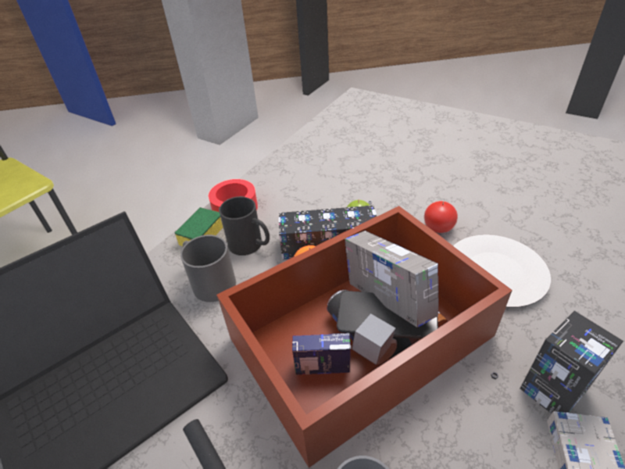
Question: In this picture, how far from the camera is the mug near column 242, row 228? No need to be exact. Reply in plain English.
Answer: The mug near column 242, row 228 lies at roughly 879 mm from the camera.

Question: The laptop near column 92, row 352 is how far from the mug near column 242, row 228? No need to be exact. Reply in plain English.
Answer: In the real scene, the mug near column 242, row 228 and the laptop near column 92, row 352 are separated by 346 mm, point to point.

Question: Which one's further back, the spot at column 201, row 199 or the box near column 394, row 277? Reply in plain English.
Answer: Of the spot at column 201, row 199 and the box near column 394, row 277, the more distant from the viewpoint is the spot at column 201, row 199.

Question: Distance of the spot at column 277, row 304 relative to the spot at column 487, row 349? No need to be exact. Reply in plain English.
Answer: distance from the spot at column 487, row 349 to the spot at column 277, row 304 is roughly 363 mm

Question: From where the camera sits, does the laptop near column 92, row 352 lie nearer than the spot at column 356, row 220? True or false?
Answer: true

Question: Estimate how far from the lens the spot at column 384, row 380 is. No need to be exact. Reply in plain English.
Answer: The spot at column 384, row 380 appears at a camera distance of 582 mm.

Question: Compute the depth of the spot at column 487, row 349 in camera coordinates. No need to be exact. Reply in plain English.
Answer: Looking through the camera, the spot at column 487, row 349 is about 730 mm away.

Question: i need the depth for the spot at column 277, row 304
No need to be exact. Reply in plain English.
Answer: Relative to the camera, the spot at column 277, row 304 sits at a depth of 772 mm.

